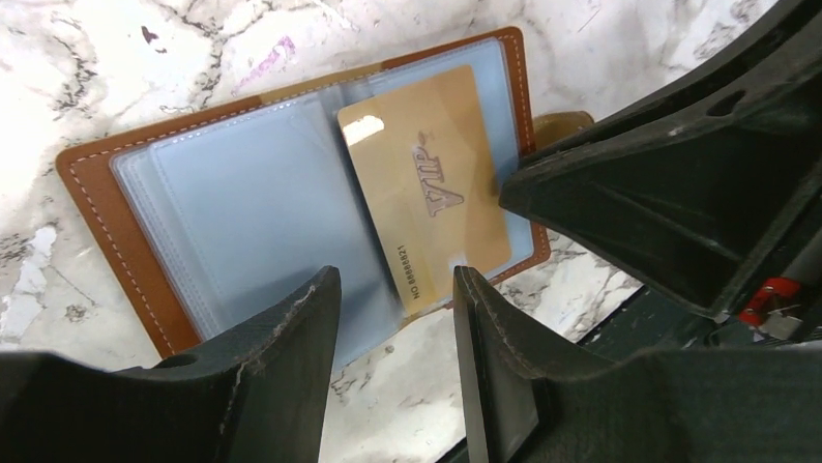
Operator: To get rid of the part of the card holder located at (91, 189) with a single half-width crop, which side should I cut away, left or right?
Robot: left
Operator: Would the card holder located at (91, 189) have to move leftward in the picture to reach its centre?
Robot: no
